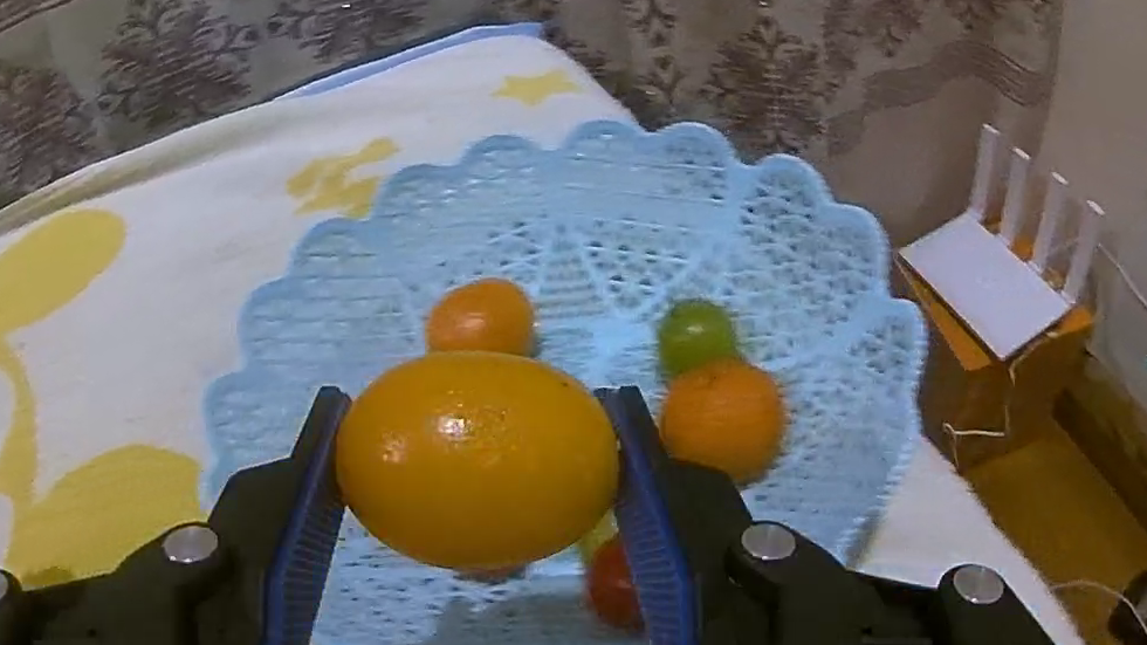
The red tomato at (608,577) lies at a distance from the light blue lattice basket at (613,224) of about 15 cm.
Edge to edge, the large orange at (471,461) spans 4 cm.
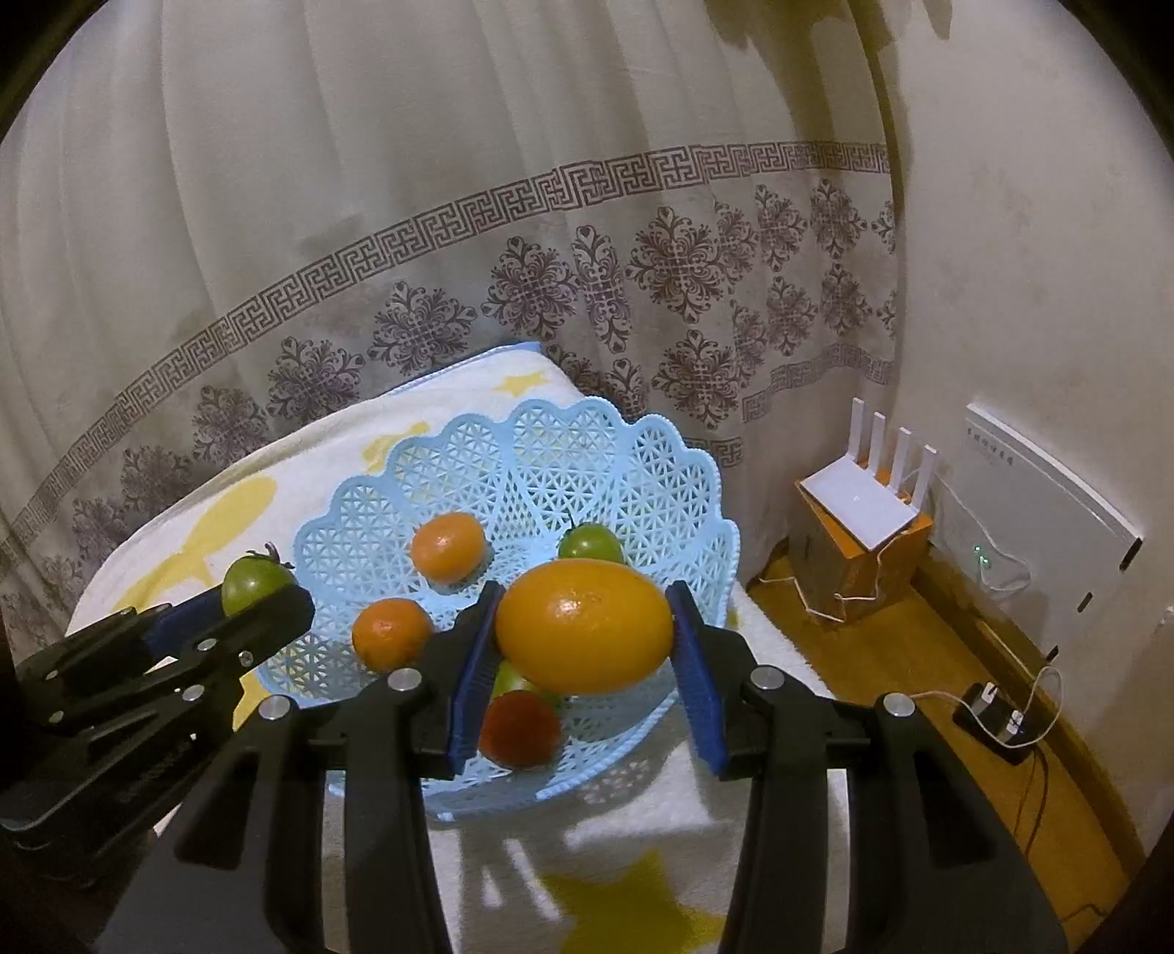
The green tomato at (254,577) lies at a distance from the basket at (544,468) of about 17 cm.
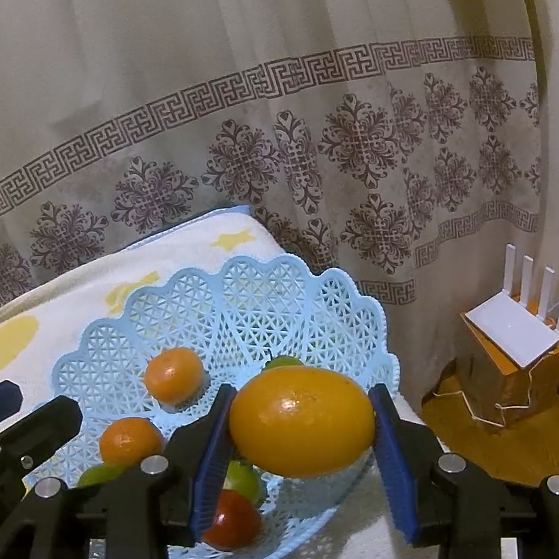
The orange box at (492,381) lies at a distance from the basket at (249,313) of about 74 cm.
